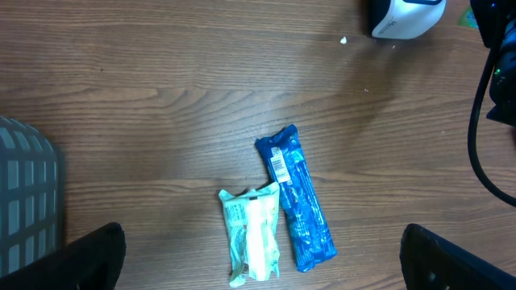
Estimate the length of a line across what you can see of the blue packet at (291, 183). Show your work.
Real size ≈ 18.6 cm
Edge pixels: (275, 134), (318, 262)
Size in the image = √((318 − 275)² + (262 − 134)²) = 135 px
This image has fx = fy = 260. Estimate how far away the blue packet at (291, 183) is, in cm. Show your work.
Distance from the camera = focal length × real size / size in the image = 260 × 18.6 / 135 = 35.8 cm
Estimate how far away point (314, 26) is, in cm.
39.9
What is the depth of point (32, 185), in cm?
23.7
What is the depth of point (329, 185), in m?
0.392
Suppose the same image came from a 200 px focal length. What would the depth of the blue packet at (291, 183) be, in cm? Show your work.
Distance from the camera = focal length × real size / size in the image = 200 × 18.6 / 135 = 27.6 cm
